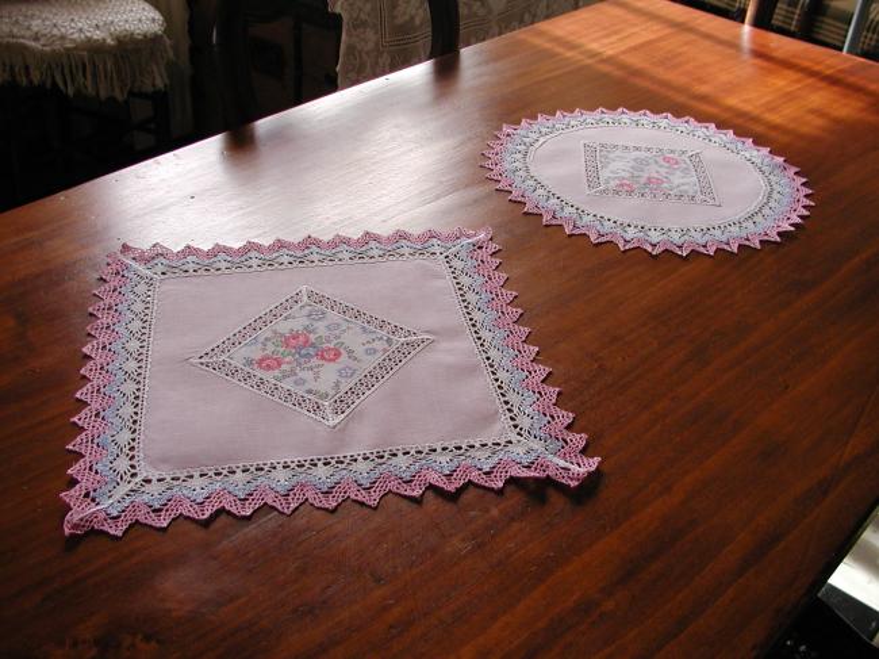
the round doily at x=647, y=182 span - 29.9cm.
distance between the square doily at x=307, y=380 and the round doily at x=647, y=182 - 43.1cm.
